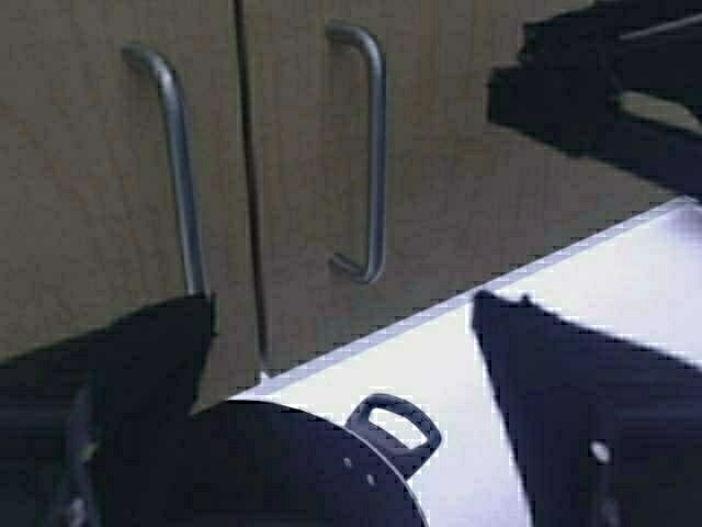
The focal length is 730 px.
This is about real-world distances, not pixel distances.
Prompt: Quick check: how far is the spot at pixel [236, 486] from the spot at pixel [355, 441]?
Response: About 99 millimetres.

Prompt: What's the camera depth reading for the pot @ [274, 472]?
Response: About 518 millimetres.

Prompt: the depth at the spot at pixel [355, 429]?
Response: About 516 millimetres.

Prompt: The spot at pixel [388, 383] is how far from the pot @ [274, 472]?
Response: About 261 millimetres.

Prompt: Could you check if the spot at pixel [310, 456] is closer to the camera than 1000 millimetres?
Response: Yep.

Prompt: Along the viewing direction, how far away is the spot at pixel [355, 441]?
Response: About 493 millimetres.

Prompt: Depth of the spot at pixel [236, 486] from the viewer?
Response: About 524 millimetres.

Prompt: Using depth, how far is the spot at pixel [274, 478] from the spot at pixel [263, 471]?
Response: About 9 millimetres.

